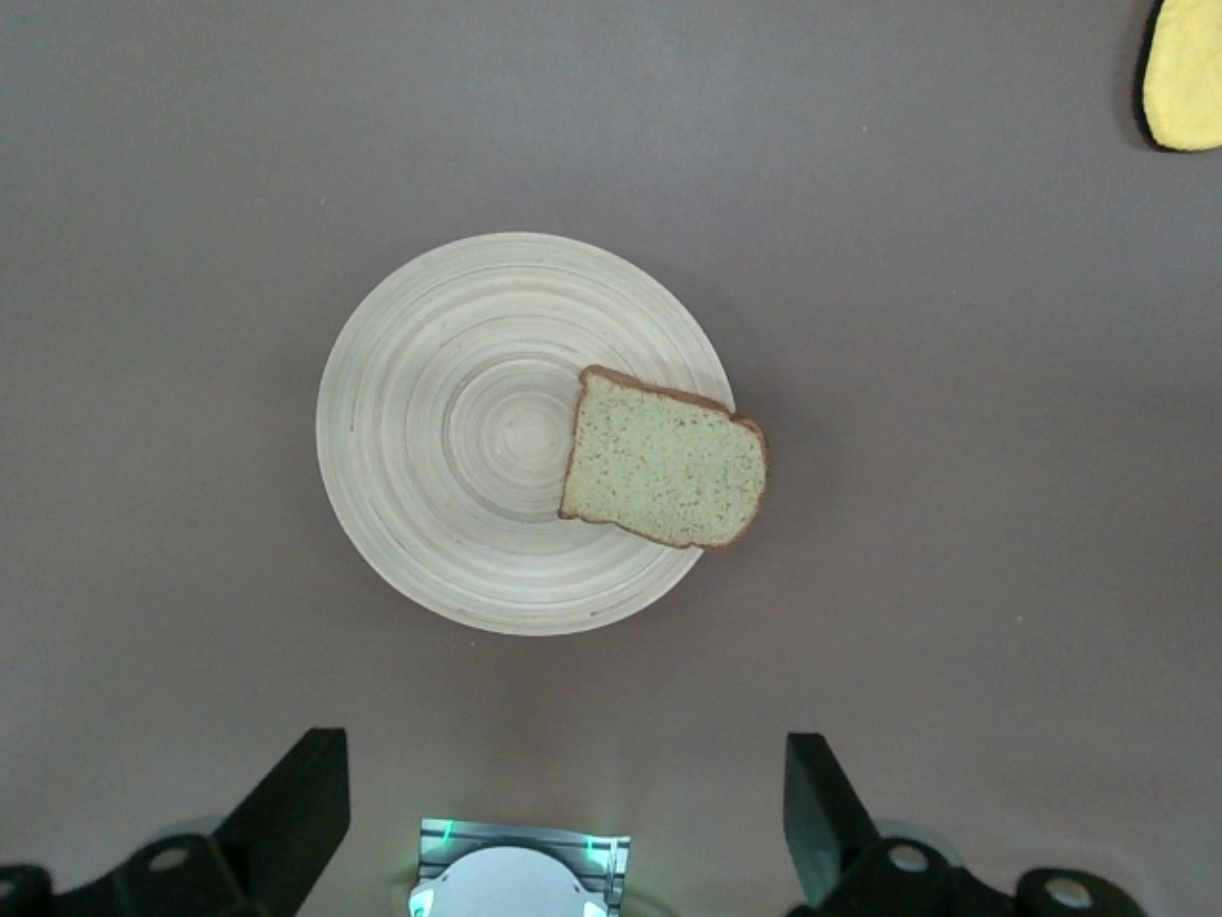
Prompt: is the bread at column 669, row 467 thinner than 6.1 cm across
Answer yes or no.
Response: no

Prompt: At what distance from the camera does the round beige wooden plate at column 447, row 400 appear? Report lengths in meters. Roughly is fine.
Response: ~0.54 m

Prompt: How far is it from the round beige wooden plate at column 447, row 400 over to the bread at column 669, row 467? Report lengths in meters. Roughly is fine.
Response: ~0.17 m

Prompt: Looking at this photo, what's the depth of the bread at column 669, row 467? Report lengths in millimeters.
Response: ~523 mm

